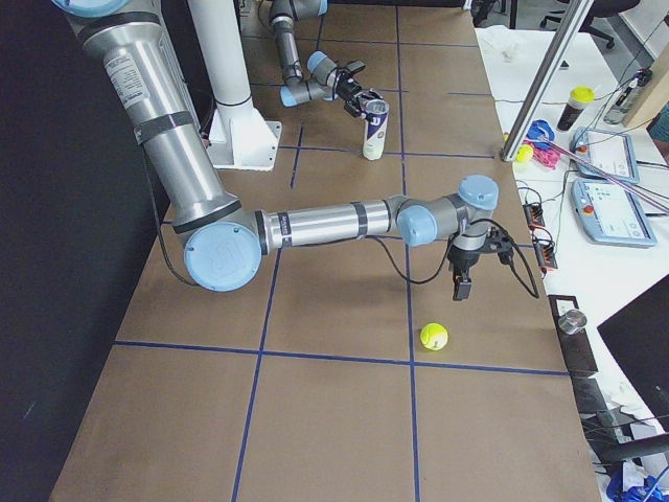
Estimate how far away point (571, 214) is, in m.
1.425
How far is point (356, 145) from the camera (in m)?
1.486
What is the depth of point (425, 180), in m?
1.385
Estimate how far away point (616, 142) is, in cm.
175.4
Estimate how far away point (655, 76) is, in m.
1.549
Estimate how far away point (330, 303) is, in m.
1.102
